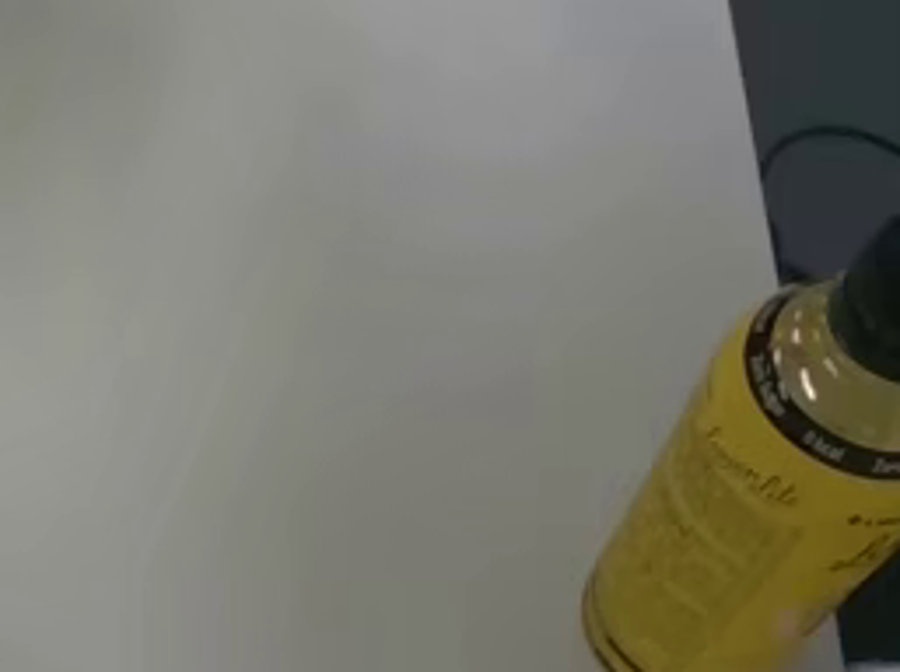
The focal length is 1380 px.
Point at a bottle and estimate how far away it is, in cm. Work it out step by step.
Pixel: (810, 446)
Edges: (712, 367), (897, 548)
Apparent span = √((897 - 712)² + (548 - 367)²) = 259 px
Physical span ≈ 6.0 cm
Distance from the camera = focal length · physical span / apparent span = 1380 · 6.0 / 259 = 32.0 cm
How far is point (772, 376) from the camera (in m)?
0.313
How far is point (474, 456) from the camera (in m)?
0.489
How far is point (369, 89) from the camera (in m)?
0.583
